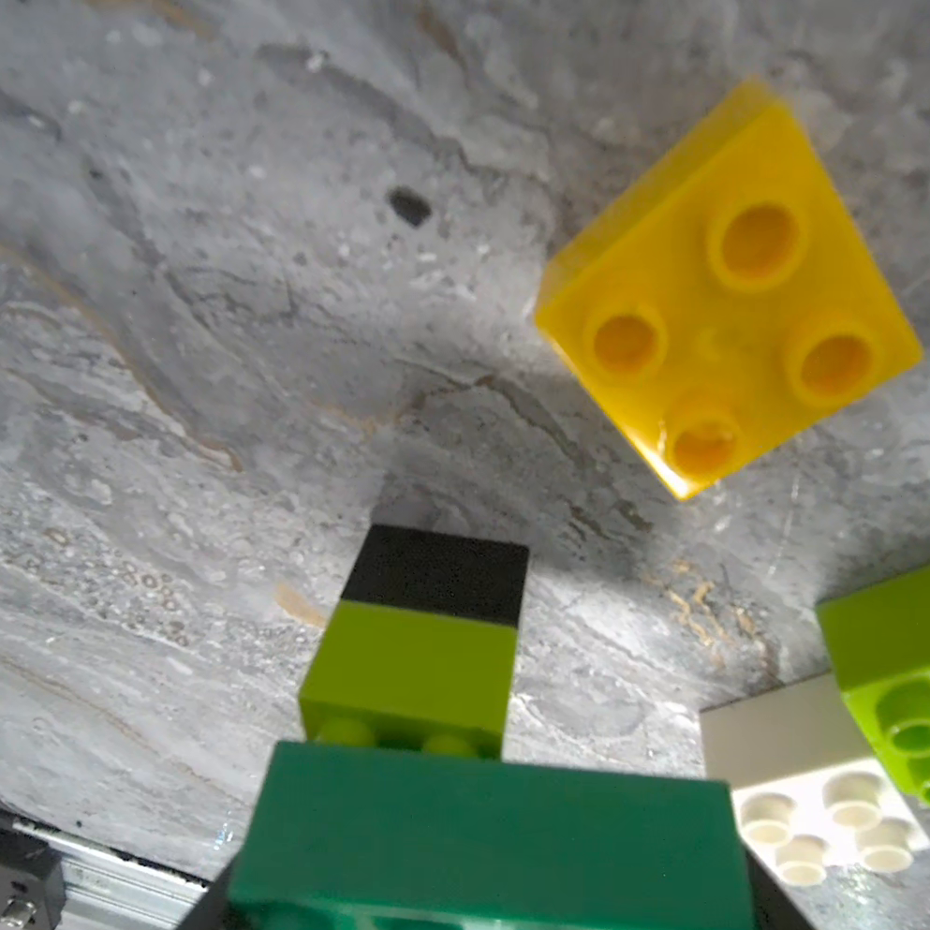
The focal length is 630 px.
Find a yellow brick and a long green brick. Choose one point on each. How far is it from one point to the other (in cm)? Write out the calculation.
Yellow brick: at (719, 313), depth: about 7.2 cm
Long green brick: at (551, 887), depth: about 7.0 cm
Offset in the image plane: about 6.3 cm
Depth offset = 7.2 - 7.0 = 0.2 cm
Total distance = sqrt(offset in the image plane^2 + depth offset^2) = sqrt(6.3^2 + 0.2^2) = 6.3 cm
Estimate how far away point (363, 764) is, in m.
0.080
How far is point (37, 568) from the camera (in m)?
0.140
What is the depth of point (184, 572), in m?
0.135
